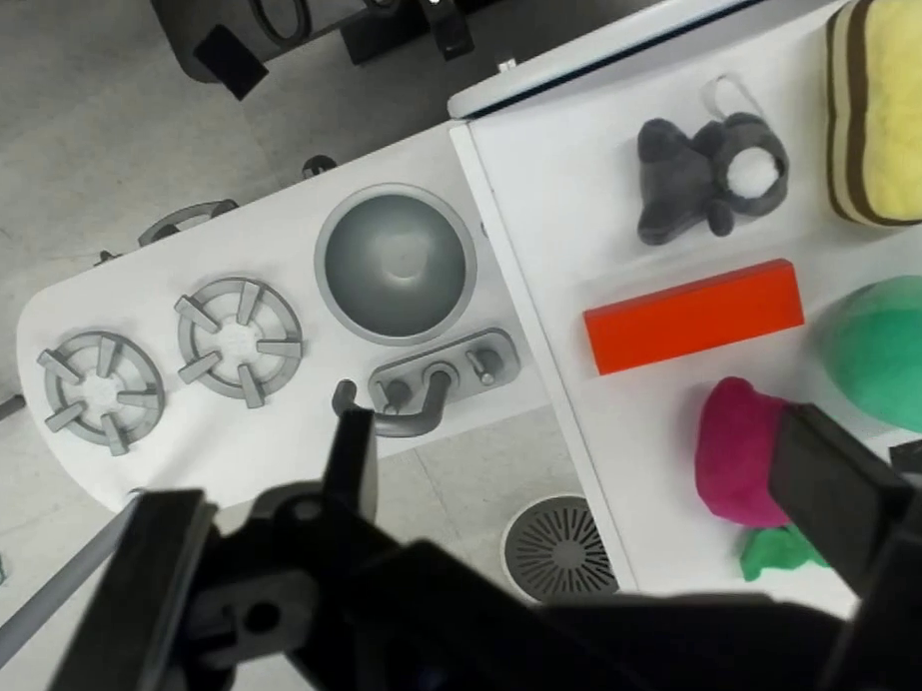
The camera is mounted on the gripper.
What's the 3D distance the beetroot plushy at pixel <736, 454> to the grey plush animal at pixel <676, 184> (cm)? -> About 11.9 cm.
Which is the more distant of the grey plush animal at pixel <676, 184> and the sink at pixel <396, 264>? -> Probably the sink.
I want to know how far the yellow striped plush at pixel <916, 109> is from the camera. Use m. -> 0.265 m, roughly.
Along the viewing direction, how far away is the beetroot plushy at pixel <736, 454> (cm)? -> The beetroot plushy at pixel <736, 454> sits about 31.8 cm away.
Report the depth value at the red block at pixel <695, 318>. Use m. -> 0.326 m, roughly.
